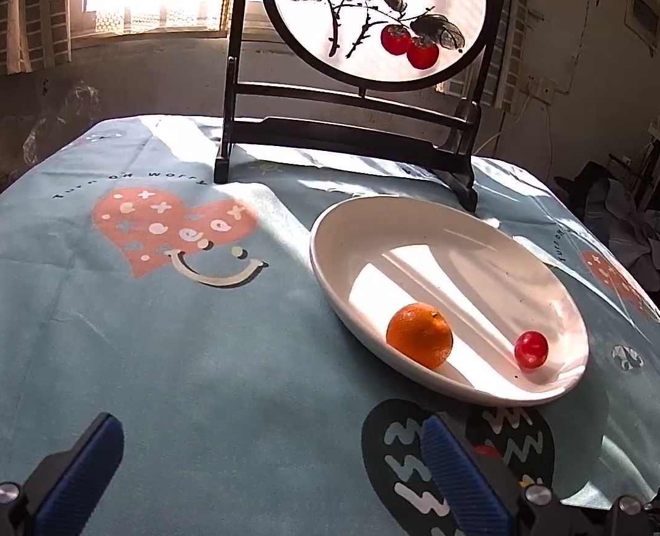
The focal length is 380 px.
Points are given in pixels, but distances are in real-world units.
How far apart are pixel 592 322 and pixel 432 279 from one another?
20.3cm

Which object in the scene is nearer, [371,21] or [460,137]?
[371,21]

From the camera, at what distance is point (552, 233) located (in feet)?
1.641

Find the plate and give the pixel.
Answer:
(333, 264)

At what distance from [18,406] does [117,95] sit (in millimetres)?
1061

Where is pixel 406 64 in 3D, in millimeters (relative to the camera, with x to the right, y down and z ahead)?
(110, -272, 445)

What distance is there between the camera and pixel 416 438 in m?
0.199

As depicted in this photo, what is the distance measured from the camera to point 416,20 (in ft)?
1.341

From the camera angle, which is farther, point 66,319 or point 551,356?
point 551,356

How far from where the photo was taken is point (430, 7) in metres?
0.394

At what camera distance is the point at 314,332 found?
0.253 meters

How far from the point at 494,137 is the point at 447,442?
1272 mm

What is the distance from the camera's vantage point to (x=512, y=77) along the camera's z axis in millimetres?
915

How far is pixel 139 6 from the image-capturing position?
0.767 metres

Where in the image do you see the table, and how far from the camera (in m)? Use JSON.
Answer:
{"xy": [149, 349], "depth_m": 0.205}

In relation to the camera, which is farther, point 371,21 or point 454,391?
point 371,21

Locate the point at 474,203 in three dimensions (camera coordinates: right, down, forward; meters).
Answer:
(0.211, -0.097, 0.515)

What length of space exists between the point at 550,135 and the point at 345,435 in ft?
4.708

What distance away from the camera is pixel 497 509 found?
0.065 m
